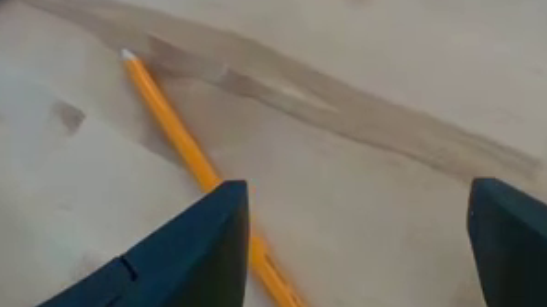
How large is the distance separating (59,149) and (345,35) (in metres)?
0.132

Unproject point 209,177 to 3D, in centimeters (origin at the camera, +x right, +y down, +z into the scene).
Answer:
(-2.3, 0.8, 22.4)

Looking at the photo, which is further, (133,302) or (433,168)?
(433,168)

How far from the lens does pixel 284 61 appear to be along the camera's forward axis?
0.234 metres

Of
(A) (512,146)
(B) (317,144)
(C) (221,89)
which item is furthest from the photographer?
(C) (221,89)

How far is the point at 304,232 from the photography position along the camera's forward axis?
8.00 inches

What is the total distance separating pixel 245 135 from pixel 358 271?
69mm

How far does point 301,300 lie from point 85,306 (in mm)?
136

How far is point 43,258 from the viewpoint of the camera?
9.63 inches

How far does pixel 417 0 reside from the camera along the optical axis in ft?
0.721

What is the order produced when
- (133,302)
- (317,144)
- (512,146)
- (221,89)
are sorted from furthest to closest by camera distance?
(221,89) → (317,144) → (512,146) → (133,302)

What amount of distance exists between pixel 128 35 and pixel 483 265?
21.6 cm

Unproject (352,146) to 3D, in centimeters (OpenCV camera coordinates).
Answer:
(2.8, -0.3, 20.8)

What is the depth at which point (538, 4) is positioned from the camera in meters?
0.199

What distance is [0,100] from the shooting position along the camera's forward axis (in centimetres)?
29.3

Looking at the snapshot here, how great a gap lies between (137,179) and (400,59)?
112mm

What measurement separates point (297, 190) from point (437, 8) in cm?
8.5

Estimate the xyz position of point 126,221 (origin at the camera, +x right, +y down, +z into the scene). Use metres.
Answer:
(-0.055, 0.025, 0.235)

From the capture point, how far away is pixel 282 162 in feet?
0.712

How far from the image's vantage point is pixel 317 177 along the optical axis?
0.209 metres

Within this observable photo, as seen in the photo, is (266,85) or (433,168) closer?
(433,168)

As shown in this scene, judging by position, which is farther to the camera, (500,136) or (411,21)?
(411,21)

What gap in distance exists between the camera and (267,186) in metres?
0.216
